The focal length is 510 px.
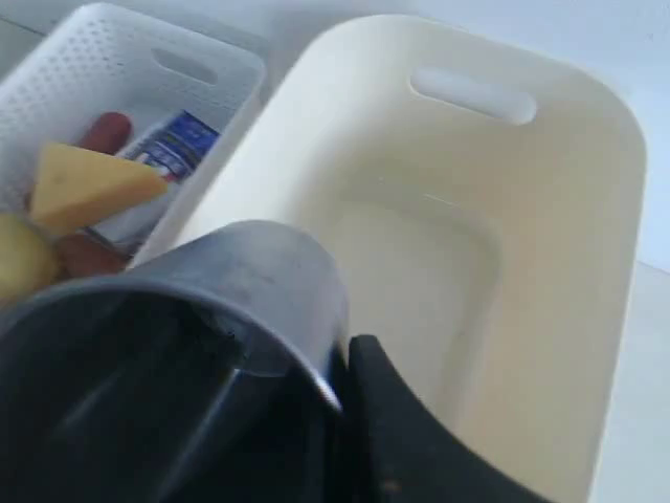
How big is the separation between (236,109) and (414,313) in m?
0.20

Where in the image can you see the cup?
[241, 283]

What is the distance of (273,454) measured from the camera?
0.07 m

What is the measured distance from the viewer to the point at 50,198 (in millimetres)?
297

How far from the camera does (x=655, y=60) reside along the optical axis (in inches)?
9.66

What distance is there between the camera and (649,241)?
0.35 metres

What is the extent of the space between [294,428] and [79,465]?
0.07 meters

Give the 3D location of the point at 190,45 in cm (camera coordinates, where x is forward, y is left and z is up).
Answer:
(35.8, 9.9, 12.8)

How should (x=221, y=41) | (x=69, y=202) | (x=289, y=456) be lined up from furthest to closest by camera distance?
(x=221, y=41) > (x=69, y=202) > (x=289, y=456)

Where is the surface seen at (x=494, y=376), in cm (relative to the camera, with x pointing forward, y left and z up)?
(31.7, -9.9, -8.9)

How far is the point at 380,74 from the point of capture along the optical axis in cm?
30.2

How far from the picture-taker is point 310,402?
8.7cm

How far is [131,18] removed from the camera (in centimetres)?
36.2

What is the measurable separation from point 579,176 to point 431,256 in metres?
0.11

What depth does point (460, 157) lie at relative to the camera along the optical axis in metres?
0.34

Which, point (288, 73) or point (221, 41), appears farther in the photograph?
point (221, 41)

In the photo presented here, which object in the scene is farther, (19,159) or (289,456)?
(19,159)

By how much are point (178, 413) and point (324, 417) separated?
2.78 inches
